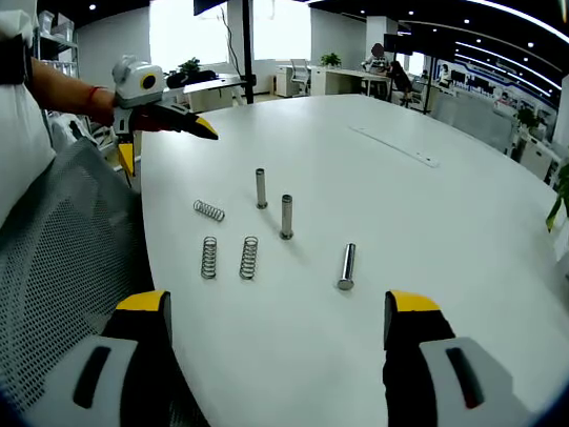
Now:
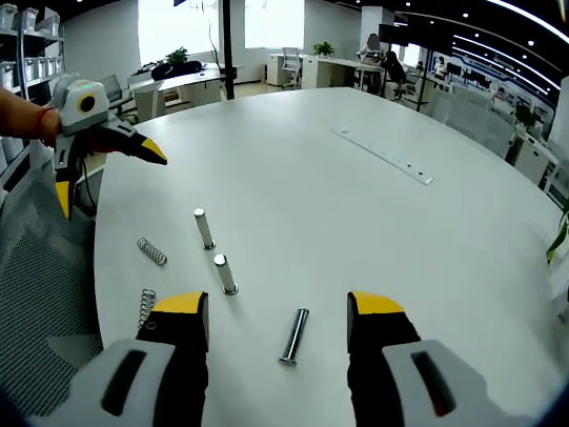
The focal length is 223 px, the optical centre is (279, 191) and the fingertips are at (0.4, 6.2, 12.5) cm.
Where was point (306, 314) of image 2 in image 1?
[353, 248]
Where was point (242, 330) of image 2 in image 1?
[301, 264]
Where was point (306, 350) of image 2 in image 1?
[358, 273]
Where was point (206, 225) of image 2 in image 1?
[263, 183]
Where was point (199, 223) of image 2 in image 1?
[258, 180]
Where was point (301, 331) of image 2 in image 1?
[351, 260]
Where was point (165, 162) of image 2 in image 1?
[216, 137]
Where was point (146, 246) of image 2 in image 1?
[203, 207]
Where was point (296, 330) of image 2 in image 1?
[347, 258]
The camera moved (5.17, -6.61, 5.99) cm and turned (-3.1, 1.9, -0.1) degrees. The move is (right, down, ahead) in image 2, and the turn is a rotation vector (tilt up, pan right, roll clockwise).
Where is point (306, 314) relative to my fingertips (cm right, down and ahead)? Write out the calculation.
Match in image 1: (353, 248)
Lens distortion: too large to triangulate
Depth by eye ≈ 19.2 cm
Right of the camera ≈ 2.7 cm
Down from the camera ≈ 12.0 cm
From the fingertips = (right, down, depth) - fingertips = (2.7, 12.0, 19.2) - (0.4, 6.2, 12.5) = (2.3, 5.8, 6.7) cm
If I closed now, would that point be between the fingertips? no
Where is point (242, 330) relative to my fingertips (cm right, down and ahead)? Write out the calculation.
Match in image 1: (301, 264)
Lens distortion: too large to triangulate
Depth by eye ≈ 18.3 cm
Right of the camera ≈ -3.6 cm
Down from the camera ≈ 13.5 cm
From the fingertips = (right, down, depth) - fingertips = (-3.6, 13.5, 18.3) - (0.4, 6.2, 12.5) = (-4.0, 7.3, 5.8) cm
If I closed now, would that point be between the fingertips? no
